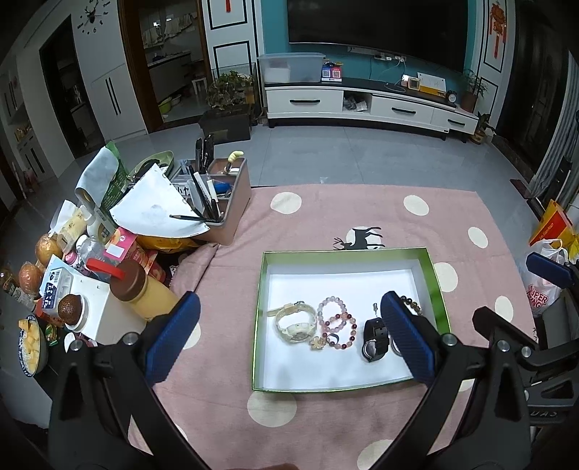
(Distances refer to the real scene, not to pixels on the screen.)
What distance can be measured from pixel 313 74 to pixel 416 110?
2.976 feet

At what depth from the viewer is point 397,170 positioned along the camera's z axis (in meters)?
1.317

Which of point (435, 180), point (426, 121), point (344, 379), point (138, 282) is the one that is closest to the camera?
point (138, 282)

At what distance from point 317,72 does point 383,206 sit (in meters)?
1.422

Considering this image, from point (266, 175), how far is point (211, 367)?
1161mm

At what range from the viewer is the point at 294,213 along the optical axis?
0.487 m

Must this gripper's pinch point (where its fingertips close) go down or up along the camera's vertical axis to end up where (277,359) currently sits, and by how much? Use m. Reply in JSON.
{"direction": "down", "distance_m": 0.162}

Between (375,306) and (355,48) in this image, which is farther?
(355,48)

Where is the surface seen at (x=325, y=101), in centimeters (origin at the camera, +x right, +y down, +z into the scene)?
(27.5, -99.1, 150.0)

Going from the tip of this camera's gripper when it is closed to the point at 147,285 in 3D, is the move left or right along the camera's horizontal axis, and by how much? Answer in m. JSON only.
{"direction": "left", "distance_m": 0.200}

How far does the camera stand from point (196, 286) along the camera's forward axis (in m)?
0.369

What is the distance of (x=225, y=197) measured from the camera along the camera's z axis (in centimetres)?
43.9

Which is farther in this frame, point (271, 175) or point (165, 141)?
point (165, 141)

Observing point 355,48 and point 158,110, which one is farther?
point 158,110

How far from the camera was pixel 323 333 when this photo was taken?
0.312 meters

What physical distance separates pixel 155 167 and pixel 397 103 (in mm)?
1792

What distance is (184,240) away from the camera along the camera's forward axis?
0.408 meters

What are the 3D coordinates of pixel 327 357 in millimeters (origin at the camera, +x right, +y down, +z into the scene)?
(58, 193, 293)

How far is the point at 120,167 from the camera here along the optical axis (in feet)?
1.354

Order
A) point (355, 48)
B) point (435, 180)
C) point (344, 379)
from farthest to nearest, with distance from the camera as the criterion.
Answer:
point (355, 48) > point (435, 180) > point (344, 379)

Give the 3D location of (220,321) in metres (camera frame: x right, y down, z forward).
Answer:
(-0.114, 0.154, 0.336)

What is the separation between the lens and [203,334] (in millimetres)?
319

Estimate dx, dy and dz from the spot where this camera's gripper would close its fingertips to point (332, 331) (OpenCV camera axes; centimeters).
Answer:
(6.8, 12.5, 18.7)

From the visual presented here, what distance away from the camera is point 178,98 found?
102.05 inches

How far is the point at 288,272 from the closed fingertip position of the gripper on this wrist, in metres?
0.251

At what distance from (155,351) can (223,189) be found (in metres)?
0.413

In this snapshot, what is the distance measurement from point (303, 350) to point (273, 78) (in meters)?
1.718
